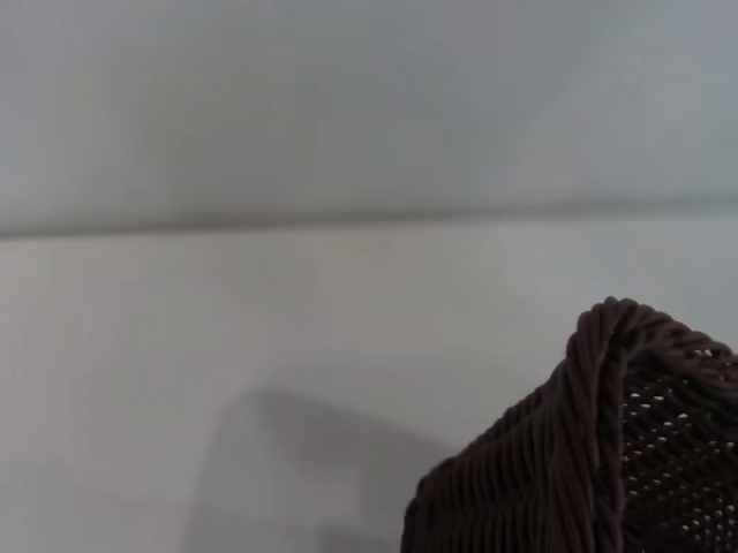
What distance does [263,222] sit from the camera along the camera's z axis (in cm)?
40.4

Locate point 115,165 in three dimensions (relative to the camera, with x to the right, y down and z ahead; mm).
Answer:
(-118, -55, 341)

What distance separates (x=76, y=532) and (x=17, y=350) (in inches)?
3.64

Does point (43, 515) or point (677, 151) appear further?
point (677, 151)

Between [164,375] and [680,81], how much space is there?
0.987ft

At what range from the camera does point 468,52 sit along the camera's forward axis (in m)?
0.335

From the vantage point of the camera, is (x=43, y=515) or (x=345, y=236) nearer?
(x=43, y=515)

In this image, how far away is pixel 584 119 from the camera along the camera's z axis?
386mm

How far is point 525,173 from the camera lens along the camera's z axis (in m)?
0.414

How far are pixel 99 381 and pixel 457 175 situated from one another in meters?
0.219

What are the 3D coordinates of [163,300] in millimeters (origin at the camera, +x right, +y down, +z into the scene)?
(-101, 11, 359)

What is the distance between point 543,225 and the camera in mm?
442

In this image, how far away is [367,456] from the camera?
1.016ft

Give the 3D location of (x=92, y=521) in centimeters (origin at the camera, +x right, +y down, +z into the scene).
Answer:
(-10.4, 9.4, 27.4)

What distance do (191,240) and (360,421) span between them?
0.143 metres

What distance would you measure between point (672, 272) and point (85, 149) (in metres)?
0.328

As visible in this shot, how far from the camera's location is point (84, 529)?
271mm

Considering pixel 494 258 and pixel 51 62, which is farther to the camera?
pixel 494 258

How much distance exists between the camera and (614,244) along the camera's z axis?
1.426ft

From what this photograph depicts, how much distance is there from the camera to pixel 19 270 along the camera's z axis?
0.347m

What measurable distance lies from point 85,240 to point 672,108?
32.3 cm
